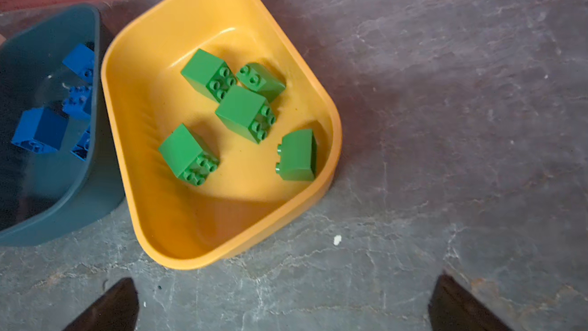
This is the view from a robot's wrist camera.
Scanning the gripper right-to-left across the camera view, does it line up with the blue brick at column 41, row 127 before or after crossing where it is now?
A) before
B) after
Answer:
B
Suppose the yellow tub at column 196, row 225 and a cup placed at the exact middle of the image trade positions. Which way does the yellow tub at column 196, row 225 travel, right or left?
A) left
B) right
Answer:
B
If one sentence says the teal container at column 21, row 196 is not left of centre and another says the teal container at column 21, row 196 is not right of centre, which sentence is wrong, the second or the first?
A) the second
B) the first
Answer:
B
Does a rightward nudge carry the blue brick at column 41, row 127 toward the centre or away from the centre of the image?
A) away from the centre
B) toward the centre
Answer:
B
